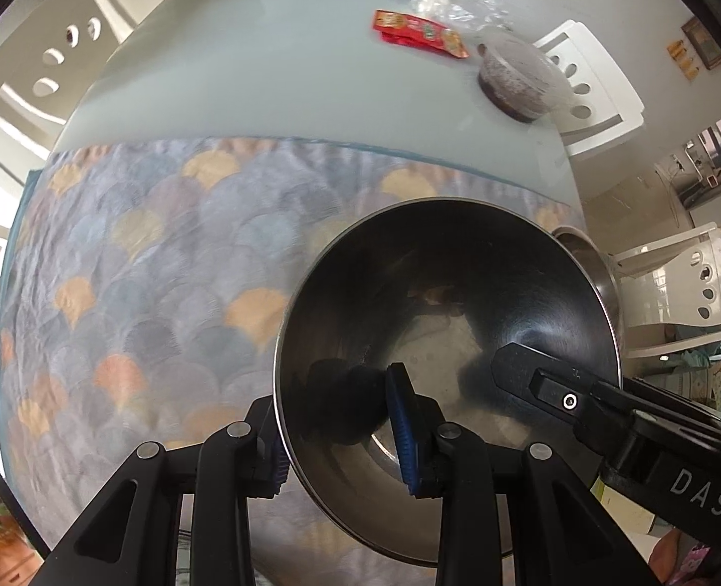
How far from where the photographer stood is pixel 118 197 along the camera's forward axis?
8.01 inches

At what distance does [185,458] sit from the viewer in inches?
2.46

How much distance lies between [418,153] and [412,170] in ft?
0.119

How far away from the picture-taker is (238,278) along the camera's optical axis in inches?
8.60

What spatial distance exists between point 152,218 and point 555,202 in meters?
0.435

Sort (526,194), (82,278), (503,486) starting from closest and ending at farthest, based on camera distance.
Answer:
(503,486) < (82,278) < (526,194)

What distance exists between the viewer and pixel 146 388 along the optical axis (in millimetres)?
188

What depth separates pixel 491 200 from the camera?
28.6cm

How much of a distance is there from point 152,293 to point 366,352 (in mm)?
183

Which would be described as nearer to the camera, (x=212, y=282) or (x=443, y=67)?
(x=212, y=282)

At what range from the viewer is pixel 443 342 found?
5.05 inches

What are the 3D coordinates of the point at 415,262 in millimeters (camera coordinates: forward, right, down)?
(117, 21, -12)

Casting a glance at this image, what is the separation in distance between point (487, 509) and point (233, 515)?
0.051 meters

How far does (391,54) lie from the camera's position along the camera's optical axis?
0.328m

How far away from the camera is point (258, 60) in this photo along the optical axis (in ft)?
0.910

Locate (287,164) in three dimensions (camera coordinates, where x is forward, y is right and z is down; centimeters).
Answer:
(24.4, -6.2, -11.0)

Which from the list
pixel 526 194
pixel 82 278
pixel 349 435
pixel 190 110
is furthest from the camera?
pixel 526 194

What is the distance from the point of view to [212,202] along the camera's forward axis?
223 millimetres

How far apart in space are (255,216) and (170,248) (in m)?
0.074

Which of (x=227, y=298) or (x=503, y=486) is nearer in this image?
(x=503, y=486)

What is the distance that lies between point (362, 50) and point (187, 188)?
0.295 metres

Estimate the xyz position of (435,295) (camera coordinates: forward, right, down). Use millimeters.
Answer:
(126, 31, 1)

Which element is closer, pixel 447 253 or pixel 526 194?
pixel 447 253
